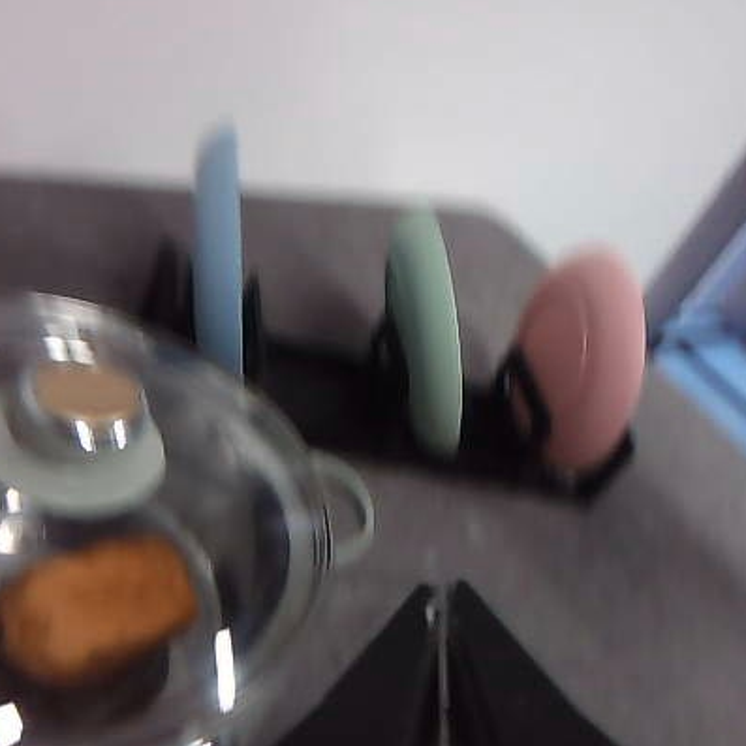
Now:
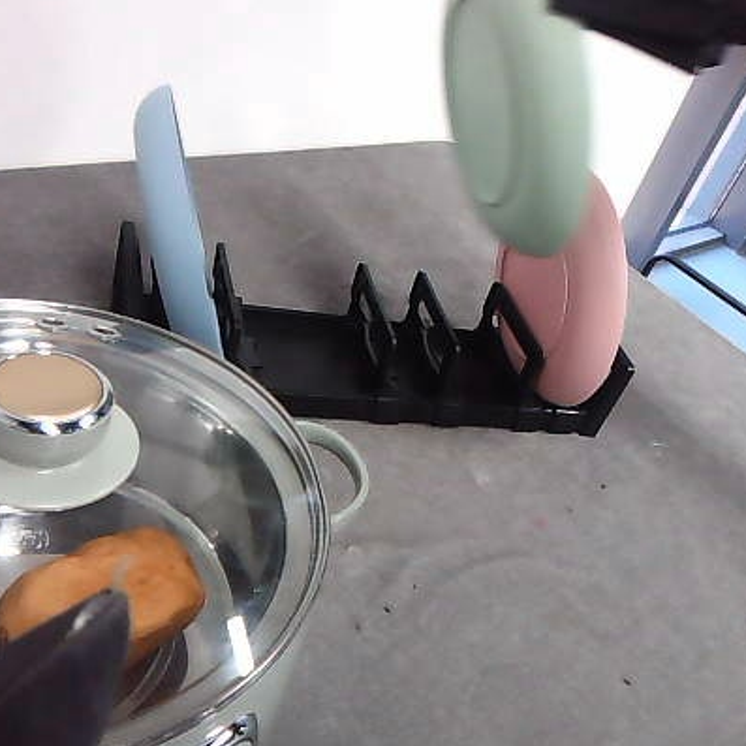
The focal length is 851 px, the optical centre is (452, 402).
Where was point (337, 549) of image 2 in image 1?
[331, 585]
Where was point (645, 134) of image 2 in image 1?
[669, 219]
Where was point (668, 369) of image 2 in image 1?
[666, 451]
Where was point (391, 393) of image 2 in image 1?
[397, 438]
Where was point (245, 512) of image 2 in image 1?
[251, 539]
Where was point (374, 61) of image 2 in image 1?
[422, 117]
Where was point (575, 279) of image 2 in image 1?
[591, 352]
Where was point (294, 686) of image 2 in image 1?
[266, 715]
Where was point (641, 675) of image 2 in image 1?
out of view
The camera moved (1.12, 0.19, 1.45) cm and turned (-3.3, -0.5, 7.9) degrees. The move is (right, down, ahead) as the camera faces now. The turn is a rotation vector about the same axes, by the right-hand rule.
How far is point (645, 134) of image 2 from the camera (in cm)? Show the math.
In image 1: (669, 219)
Lens distortion: small
With the camera's turn undone = (669, 219) rotated by (3.3, 0.5, -7.9) degrees = (649, 137)
Shift in x = 649 - 645 = 4 px, too small to triangulate
Depth by eye ≈ 167.5 cm
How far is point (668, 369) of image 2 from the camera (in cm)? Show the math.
In image 1: (666, 451)
Lens distortion: small
With the camera's turn undone = (666, 451) rotated by (3.3, 0.5, -7.9) degrees = (675, 372)
Shift in x = 675 - 668 = 7 px, too small to triangulate
Depth by eye ≈ 91.8 cm
